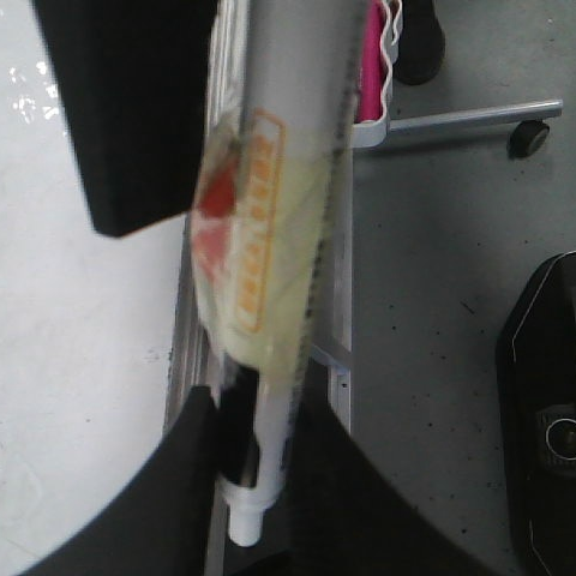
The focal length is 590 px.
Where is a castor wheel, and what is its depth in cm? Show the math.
Pixel: (527, 137)
Edge pixels: (515, 128), (537, 150)
Span in the image = sqrt((537 - 515)^2 + (150 - 128)^2) = 31 px
True span: about 5.5 cm
Distance = focal length * true span / span in the image = 590 * 5.5 / 31 = 104.7 cm
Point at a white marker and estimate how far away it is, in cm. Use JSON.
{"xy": [275, 216], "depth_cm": 8.3}
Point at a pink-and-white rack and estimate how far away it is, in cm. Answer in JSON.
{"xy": [377, 61], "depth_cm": 38.3}
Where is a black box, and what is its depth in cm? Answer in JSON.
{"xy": [575, 397], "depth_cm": 75.0}
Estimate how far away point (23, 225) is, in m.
0.18
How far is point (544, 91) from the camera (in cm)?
108.3
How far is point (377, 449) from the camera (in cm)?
96.3
